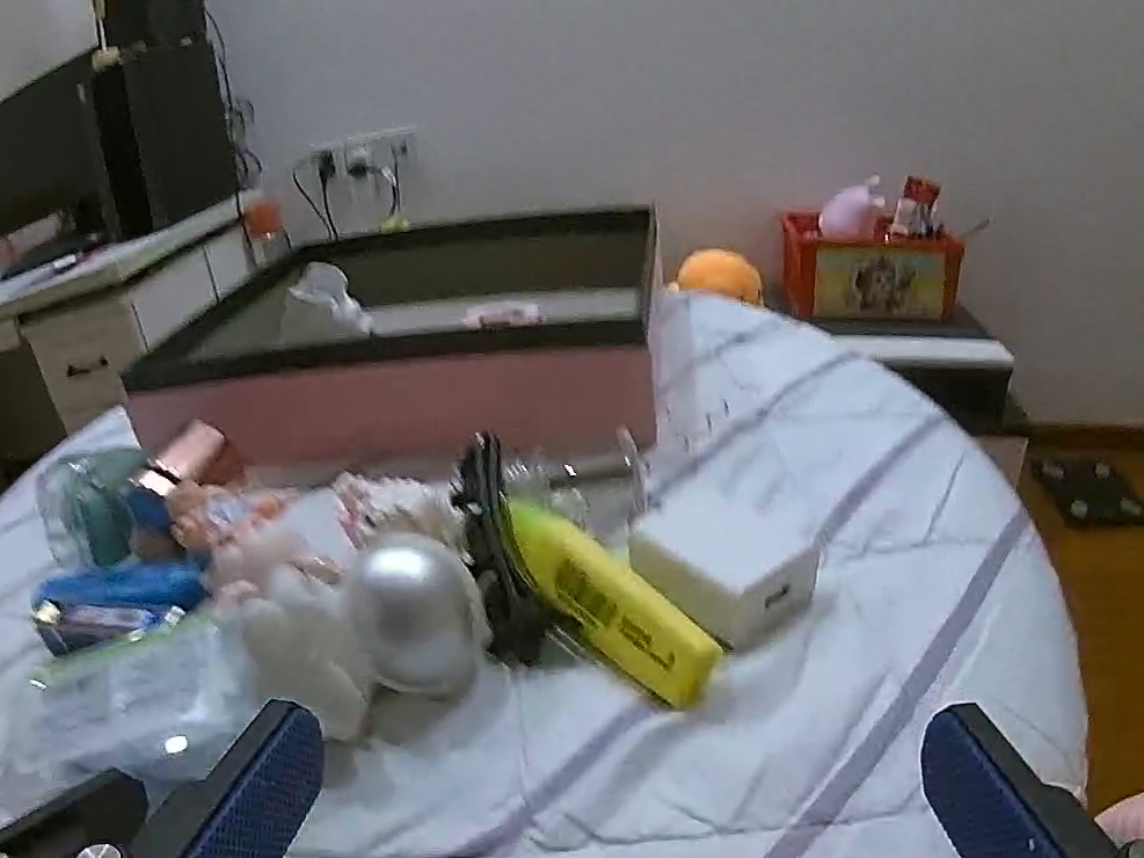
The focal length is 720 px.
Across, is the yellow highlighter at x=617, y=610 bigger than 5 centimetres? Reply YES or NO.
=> NO
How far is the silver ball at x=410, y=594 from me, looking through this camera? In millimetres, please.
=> Roughly 188 millimetres.
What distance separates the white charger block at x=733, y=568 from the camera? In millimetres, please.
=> I'd estimate 206 millimetres.
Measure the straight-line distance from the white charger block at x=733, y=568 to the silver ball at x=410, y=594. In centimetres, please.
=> Approximately 9.2 centimetres.
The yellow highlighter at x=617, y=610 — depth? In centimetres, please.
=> Close to 20.3 centimetres.
